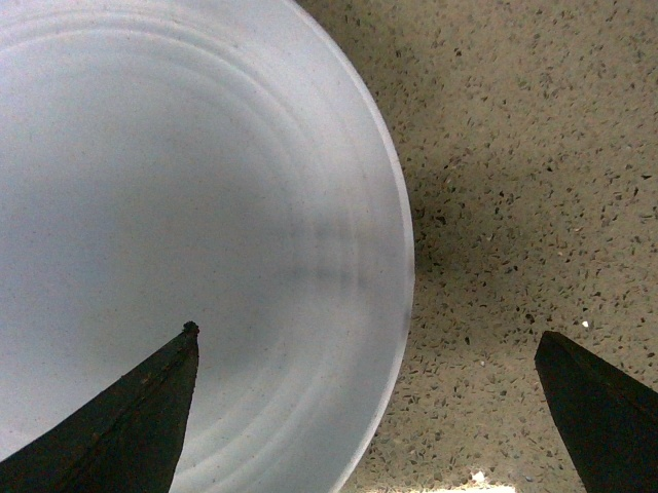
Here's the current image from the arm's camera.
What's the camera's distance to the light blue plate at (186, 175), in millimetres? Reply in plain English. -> The estimated depth of the light blue plate at (186, 175) from the camera is 147 millimetres.
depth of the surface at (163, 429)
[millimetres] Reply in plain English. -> The surface at (163, 429) appears at a camera distance of 83 millimetres.
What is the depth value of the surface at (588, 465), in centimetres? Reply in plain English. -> Looking through the camera, the surface at (588, 465) is about 8.4 centimetres away.
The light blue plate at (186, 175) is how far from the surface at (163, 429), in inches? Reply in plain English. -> The straight-line distance between the surface at (163, 429) and the light blue plate at (186, 175) is 3.6 inches.
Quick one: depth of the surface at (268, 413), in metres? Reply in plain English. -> The surface at (268, 413) lies at roughly 0.142 metres from the camera.
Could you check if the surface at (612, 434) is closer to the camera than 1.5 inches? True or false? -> false
